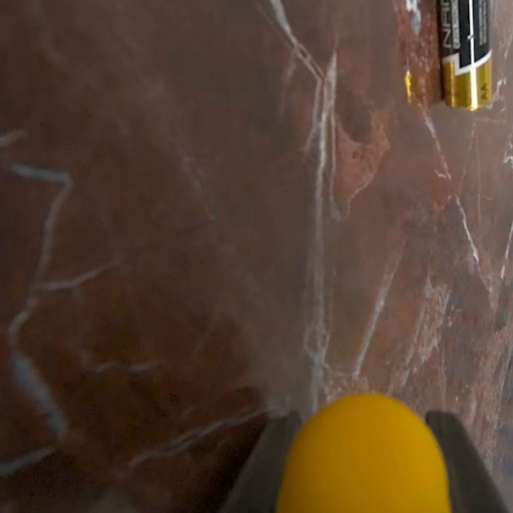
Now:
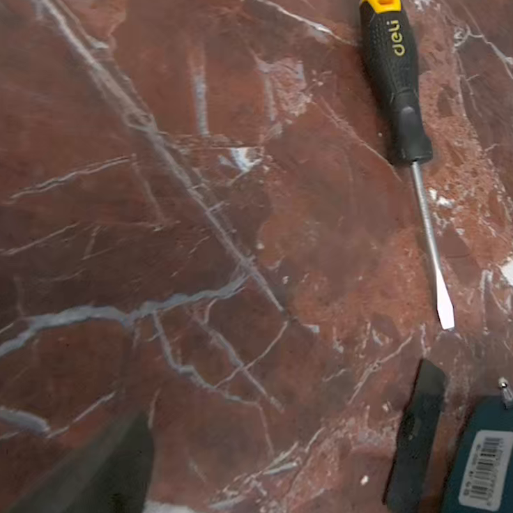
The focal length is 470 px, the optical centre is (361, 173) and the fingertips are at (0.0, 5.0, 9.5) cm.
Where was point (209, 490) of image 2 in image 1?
out of view
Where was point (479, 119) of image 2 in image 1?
[507, 392]
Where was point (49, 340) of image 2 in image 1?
out of view
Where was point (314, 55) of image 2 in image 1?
[459, 285]
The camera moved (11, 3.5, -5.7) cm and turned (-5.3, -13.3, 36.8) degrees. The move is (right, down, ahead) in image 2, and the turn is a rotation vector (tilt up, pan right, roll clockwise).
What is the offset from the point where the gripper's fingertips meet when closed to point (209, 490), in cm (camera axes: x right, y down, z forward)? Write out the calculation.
In image 1: out of view, so can't triangulate
Depth ≈ 14.4 cm
Right of the camera ≈ -4.7 cm
Down from the camera ≈ 9.1 cm
From the fingertips = (right, down, depth) - fingertips = (-4.7, 9.1, 14.4) - (0.0, 5.0, 9.5) = (-4.7, 4.1, 4.9) cm
If I closed now, would that point be between the fingertips? no
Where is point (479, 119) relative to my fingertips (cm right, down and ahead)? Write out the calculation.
In image 1: (507, 392)
Lens distortion: small
Without the rotation = (507, 392) rotated by (5.3, 13.3, -36.8) degrees = (730, 191)
Disparity in x = 730 - 479 = 251 px
Pixels from centre = 730 - 361 = 369 px
Depth = (focal length * move right - pixels from centre * move ahead) / disparity = (470 * 11 - 369 * (-5.7)) / 251 = (5170 - (-2103.3)) / 251 = 7273.3 / 251 = 29.0 cm
Right of the camera ≈ 7.3 cm
Down from the camera ≈ -3.1 cm
From the fingertips = (right, down, depth) - fingertips = (7.3, -3.1, 29.0) - (0.0, 5.0, 9.5) = (7.3, -8.1, 19.5) cm
If I closed now, would that point be between the fingertips? no
